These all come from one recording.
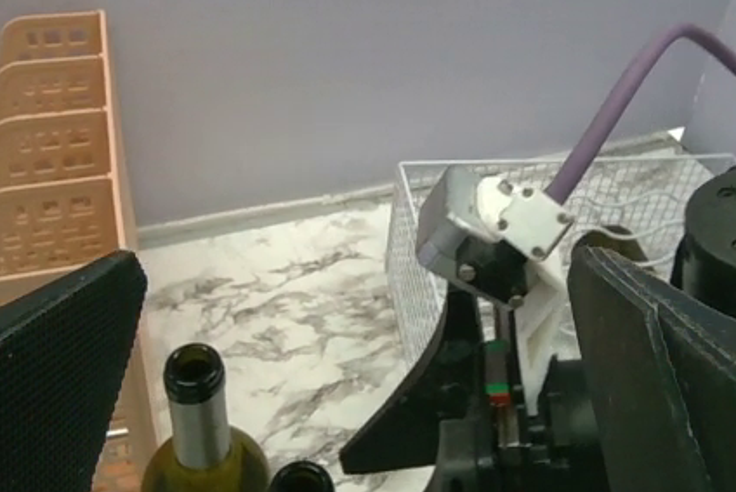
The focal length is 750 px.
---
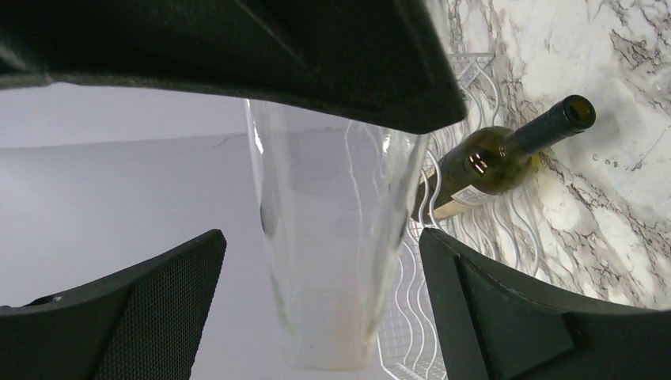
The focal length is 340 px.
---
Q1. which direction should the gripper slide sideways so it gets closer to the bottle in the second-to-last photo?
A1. Left.

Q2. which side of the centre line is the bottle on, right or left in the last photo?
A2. Right.

